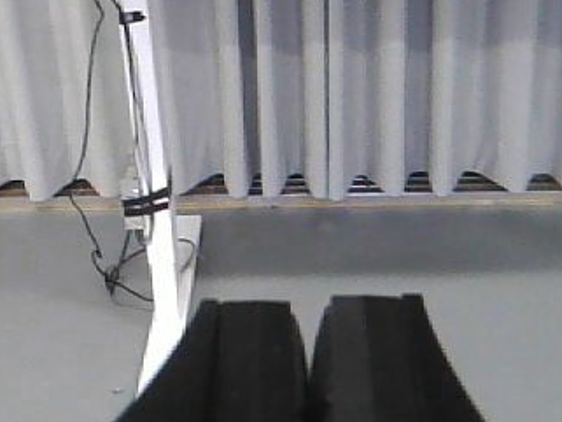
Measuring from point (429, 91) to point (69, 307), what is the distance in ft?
2.85

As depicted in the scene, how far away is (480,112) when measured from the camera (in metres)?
1.91

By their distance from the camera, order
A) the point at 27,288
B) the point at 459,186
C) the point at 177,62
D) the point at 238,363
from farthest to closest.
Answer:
the point at 459,186, the point at 177,62, the point at 27,288, the point at 238,363

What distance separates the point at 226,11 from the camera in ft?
5.75

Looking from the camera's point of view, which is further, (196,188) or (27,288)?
(196,188)

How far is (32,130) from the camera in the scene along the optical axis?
1.91m

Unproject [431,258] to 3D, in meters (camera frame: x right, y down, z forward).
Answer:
(0.312, 0.098, 1.797)

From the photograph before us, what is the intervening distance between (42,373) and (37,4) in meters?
0.77

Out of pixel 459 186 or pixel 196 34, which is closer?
pixel 196 34

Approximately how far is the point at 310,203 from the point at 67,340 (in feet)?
2.13

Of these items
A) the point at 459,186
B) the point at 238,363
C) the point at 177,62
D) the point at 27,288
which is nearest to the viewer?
the point at 238,363

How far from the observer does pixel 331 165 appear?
6.313 ft

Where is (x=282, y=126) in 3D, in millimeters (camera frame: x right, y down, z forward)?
(4, -186, 1911)

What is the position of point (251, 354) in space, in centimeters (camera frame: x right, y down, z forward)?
(-0.4, 1.8, 11.0)

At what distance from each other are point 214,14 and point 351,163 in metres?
0.46

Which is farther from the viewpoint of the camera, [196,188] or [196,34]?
[196,188]

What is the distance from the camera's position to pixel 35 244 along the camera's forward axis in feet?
6.16

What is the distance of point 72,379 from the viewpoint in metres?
1.51

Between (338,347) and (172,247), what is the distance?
1433 millimetres

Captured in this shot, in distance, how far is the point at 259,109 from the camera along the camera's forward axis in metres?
1.87

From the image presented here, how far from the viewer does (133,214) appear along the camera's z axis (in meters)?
1.46

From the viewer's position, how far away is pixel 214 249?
1861 mm

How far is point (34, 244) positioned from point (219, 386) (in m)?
1.85
